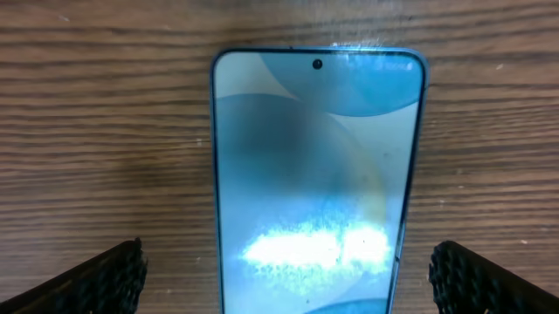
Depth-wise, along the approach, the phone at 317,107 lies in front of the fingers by 3.2 cm.
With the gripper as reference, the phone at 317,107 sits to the right.
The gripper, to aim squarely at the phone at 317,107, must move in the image up.
